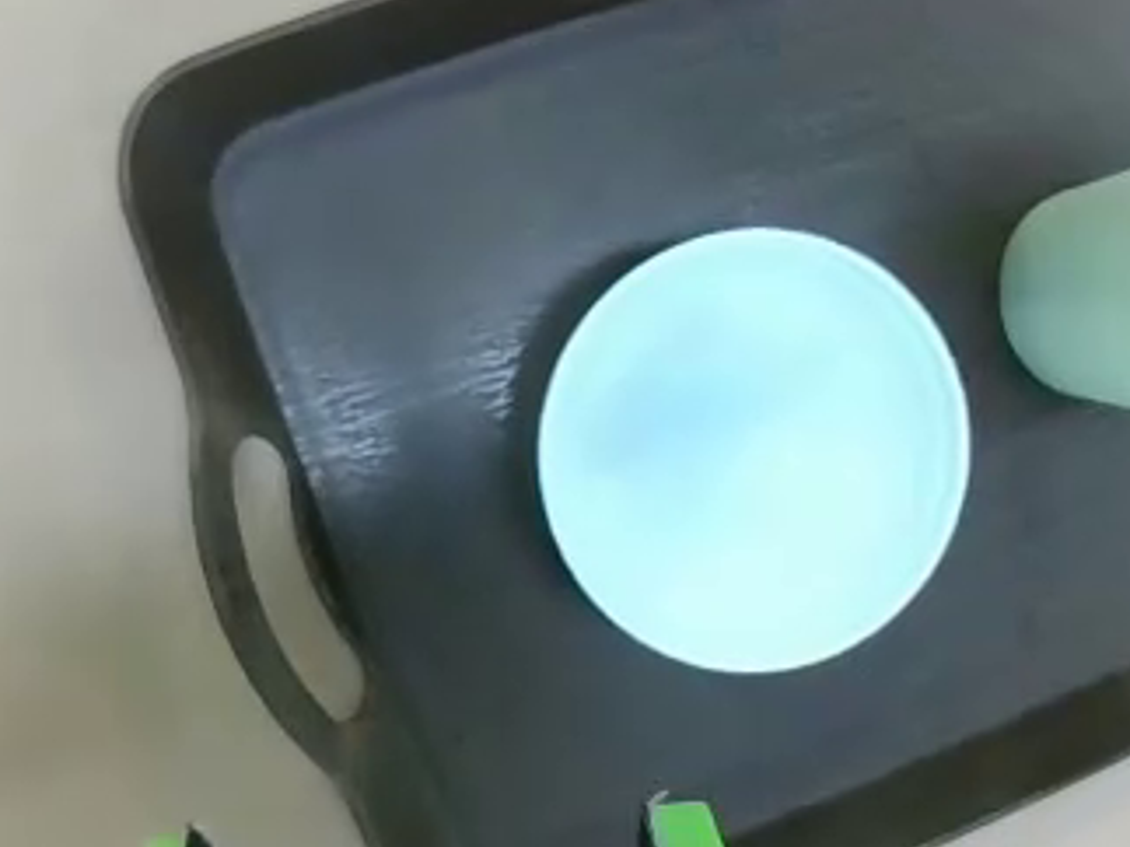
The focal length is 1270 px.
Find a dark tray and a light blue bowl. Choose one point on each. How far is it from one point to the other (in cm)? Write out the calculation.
Dark tray: pixel (390, 190), depth ≈ 35.2 cm
Light blue bowl: pixel (753, 418), depth ≈ 31.8 cm
Gap in the image plane ≈ 11.7 cm
Depth gap = 35.2 - 31.8 = 3.4 cm
Total distance = √(gap in the image plane² + depth gap²) = √(11.7² + 3.4²) = 12.2 cm
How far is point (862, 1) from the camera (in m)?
0.360
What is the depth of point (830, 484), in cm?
32.2
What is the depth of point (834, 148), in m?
0.364
